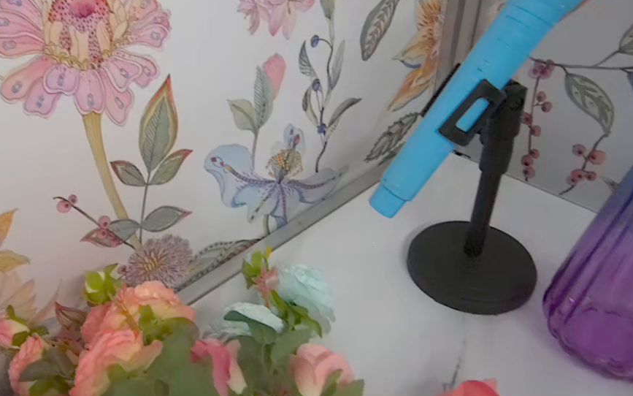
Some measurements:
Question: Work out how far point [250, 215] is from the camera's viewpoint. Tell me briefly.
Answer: Point [250, 215] is at a depth of 581 mm.

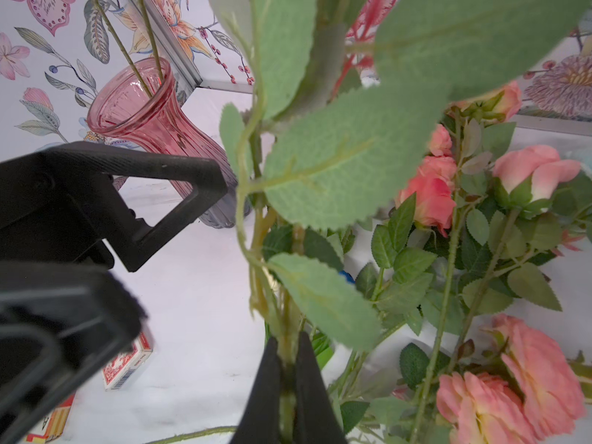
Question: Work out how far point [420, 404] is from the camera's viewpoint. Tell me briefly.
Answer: Point [420, 404] is at a depth of 219 mm.

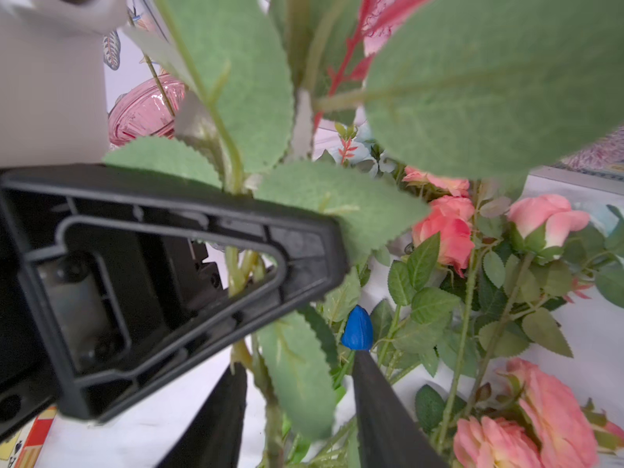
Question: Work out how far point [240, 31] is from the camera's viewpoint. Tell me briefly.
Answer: Point [240, 31] is at a depth of 45 mm.

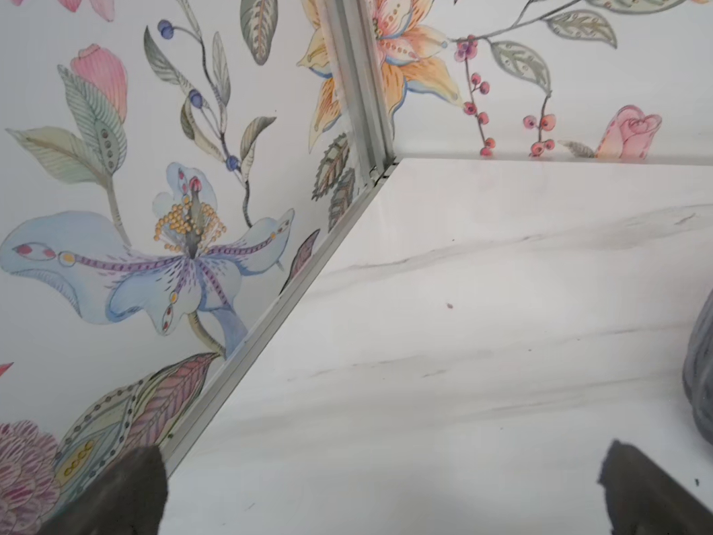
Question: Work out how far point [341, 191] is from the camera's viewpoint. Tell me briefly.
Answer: Point [341, 191] is at a depth of 555 mm.

